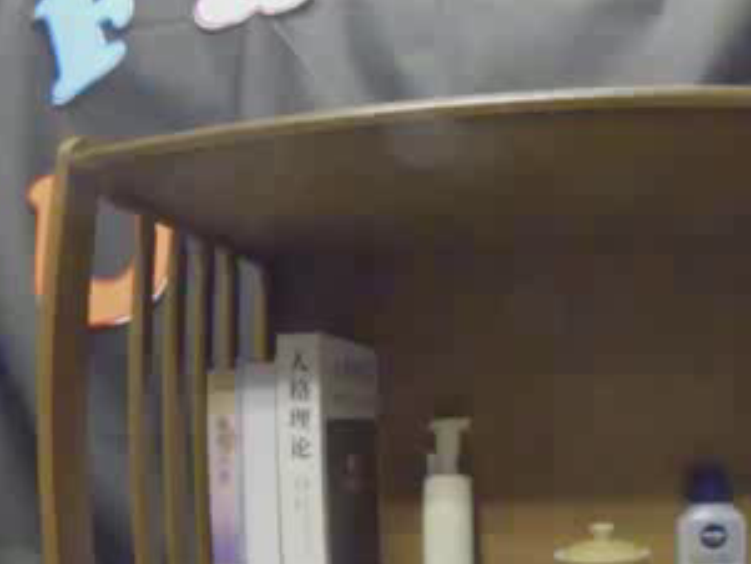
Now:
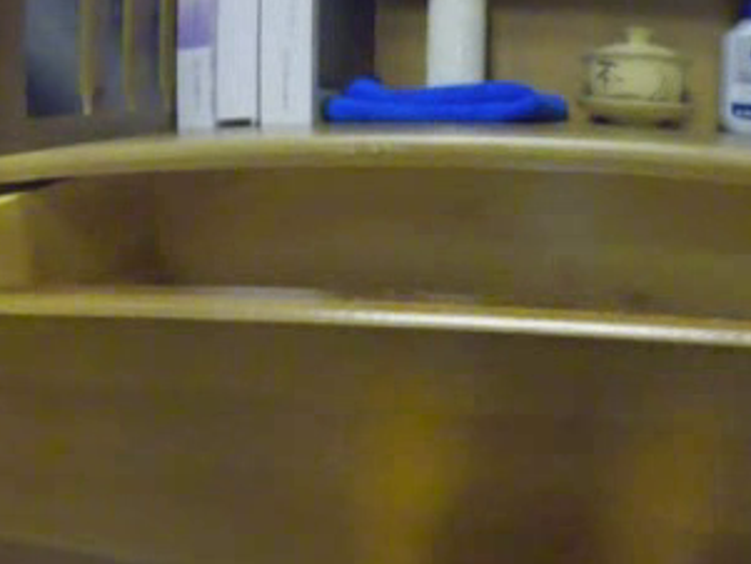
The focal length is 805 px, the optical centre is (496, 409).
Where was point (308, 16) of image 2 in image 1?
[321, 549]
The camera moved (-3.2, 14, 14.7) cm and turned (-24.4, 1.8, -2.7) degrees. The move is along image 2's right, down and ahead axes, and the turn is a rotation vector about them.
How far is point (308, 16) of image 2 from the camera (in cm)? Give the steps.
In image 1: (321, 549)
Lens distortion: too large to triangulate
Depth ≈ 42.7 cm
